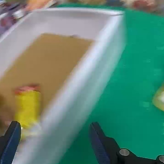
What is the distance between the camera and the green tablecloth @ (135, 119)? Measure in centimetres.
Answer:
25.0 centimetres
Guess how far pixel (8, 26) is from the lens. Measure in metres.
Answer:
0.710 metres
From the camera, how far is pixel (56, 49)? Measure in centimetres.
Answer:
41.3 centimetres
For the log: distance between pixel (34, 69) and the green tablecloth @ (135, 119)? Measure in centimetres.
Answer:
29.3 centimetres
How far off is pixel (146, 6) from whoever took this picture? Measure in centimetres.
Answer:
63.1 centimetres
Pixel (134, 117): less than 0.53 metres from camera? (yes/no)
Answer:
Yes
